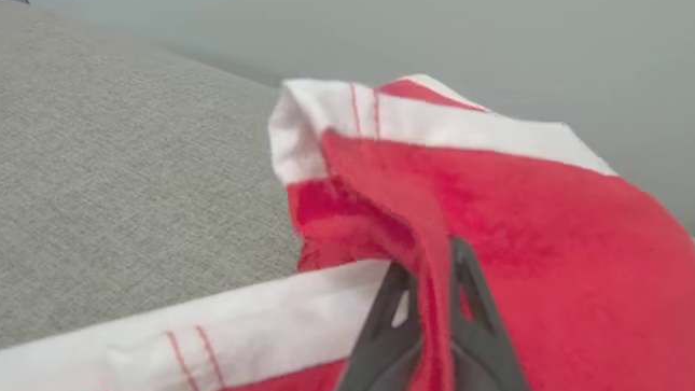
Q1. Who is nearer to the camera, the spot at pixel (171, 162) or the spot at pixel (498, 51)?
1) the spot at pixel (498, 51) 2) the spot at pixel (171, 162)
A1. 2

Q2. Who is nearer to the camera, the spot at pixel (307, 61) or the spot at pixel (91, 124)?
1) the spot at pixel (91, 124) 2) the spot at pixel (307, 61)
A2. 1

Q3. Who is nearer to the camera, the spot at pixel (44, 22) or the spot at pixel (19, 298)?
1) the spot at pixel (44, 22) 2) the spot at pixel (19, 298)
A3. 2

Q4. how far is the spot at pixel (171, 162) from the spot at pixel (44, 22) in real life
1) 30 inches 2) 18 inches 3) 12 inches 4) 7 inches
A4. 4

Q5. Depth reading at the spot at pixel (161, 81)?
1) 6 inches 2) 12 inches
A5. 2

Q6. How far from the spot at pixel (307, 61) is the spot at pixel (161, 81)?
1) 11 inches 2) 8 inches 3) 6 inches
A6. 1

